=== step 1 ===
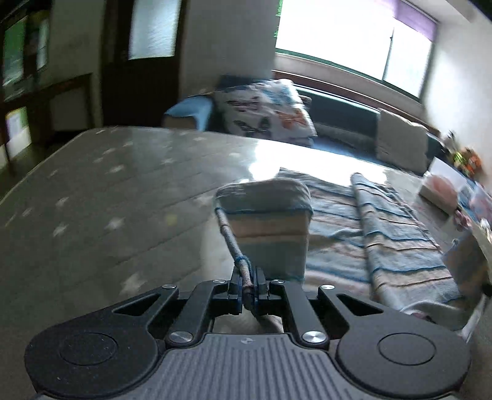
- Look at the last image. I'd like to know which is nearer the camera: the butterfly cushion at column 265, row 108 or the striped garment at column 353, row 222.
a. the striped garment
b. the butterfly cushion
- a
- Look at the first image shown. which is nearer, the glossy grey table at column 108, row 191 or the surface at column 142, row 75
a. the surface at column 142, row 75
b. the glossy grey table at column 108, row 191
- b
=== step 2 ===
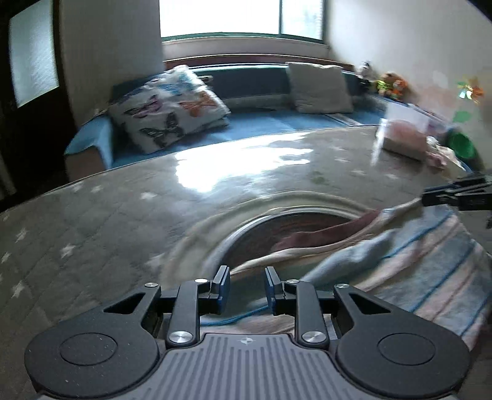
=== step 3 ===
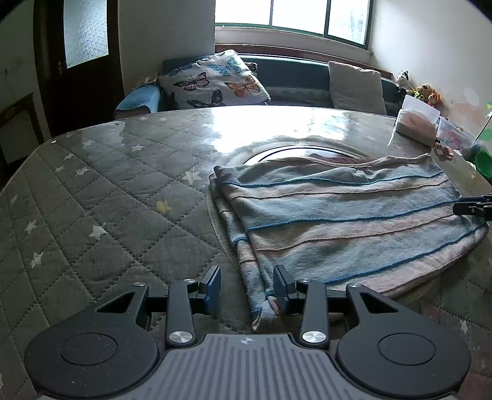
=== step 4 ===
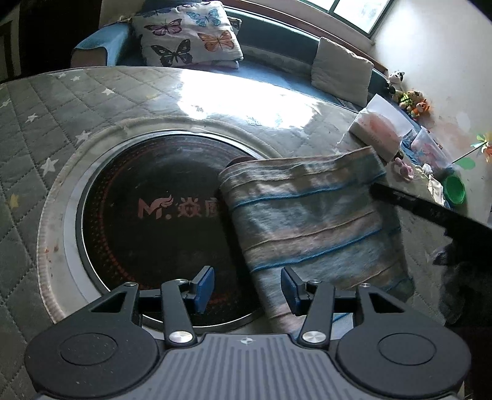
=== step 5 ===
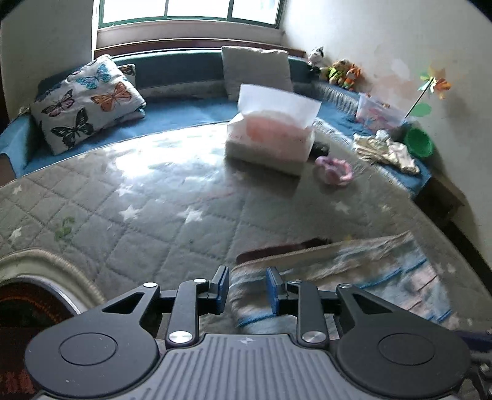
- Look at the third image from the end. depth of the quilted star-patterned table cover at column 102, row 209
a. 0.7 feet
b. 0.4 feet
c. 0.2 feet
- a
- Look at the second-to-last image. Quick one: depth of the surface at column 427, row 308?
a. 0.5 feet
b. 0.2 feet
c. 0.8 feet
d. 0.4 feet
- c
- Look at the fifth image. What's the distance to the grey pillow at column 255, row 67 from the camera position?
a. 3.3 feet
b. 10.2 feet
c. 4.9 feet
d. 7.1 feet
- c
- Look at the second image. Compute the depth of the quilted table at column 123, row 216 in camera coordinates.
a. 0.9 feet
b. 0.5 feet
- a
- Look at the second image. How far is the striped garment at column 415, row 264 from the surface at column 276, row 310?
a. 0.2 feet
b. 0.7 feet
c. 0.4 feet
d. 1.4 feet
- b
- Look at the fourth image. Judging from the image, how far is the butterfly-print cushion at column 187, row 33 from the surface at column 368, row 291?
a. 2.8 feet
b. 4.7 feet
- b
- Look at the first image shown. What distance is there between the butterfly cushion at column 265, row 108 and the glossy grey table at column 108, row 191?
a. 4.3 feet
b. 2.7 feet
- a
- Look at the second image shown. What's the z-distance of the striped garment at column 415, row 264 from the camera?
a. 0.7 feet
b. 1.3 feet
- a
